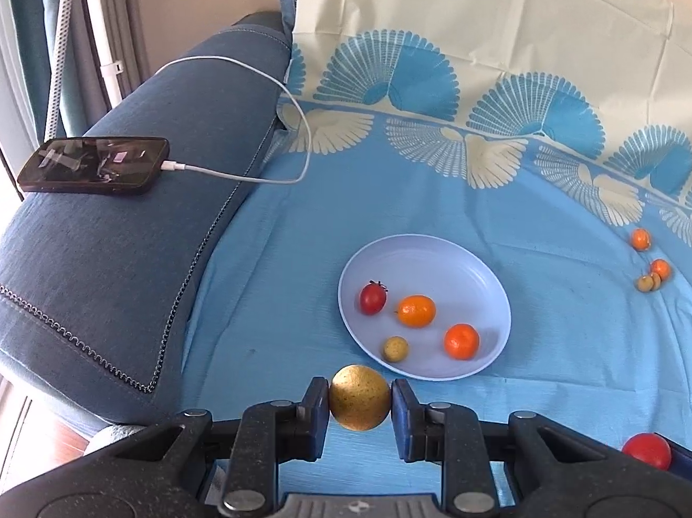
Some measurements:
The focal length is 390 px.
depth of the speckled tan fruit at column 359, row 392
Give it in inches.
The depth is 5.0 in.
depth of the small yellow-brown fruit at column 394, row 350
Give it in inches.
The depth is 14.8 in.
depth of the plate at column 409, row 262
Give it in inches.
The depth is 18.2 in.
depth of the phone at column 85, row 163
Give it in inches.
The depth is 11.1 in.
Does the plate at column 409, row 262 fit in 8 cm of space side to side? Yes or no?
No.
